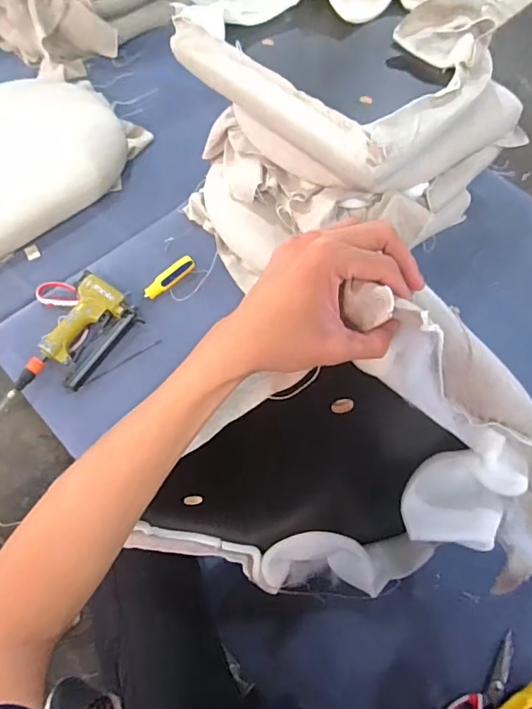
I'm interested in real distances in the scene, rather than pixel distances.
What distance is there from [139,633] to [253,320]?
482 mm

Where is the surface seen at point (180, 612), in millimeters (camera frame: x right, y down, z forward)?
(-114, 344, 644)

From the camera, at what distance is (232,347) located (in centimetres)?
32.7

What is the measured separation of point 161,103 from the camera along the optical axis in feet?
4.192

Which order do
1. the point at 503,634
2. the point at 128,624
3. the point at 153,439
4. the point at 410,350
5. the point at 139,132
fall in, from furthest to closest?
1. the point at 139,132
2. the point at 503,634
3. the point at 128,624
4. the point at 410,350
5. the point at 153,439

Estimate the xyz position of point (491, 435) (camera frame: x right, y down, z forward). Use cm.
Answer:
(22.2, 8.0, 48.7)

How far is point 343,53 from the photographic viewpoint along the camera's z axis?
0.903m

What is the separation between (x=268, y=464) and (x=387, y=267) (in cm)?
43.8

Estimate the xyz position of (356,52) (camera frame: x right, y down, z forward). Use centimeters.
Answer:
(16.1, -53.2, 90.4)

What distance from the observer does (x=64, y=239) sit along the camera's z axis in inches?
41.68

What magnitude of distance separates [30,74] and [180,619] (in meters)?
1.403

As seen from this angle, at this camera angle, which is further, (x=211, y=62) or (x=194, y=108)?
(x=194, y=108)

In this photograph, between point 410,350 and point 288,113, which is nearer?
point 410,350

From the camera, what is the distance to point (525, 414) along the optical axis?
0.494m

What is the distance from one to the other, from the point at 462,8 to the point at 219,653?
1.105m

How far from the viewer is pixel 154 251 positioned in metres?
1.019

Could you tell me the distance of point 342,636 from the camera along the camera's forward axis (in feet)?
2.227

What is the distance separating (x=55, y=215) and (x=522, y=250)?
96.7 cm

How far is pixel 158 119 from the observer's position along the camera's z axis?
1.244 meters

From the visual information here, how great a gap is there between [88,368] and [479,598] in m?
0.723

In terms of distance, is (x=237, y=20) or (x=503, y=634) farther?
(x=237, y=20)

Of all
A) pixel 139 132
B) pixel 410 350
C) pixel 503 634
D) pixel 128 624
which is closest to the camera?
pixel 410 350

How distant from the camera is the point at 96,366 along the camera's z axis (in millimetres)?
890
